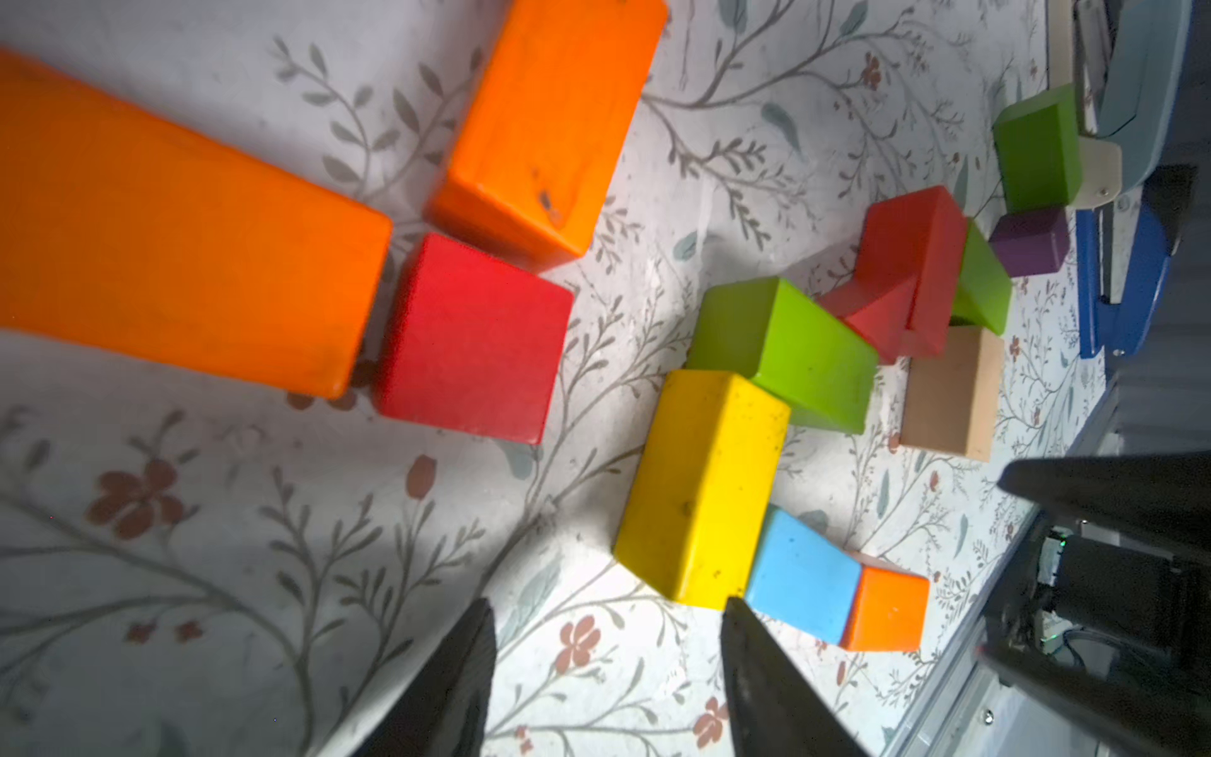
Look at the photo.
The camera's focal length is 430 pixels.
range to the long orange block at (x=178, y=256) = 55 millimeters
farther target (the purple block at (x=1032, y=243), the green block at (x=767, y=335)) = the purple block
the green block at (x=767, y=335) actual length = 65 millimeters
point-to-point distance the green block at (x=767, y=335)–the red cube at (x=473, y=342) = 81 millimeters
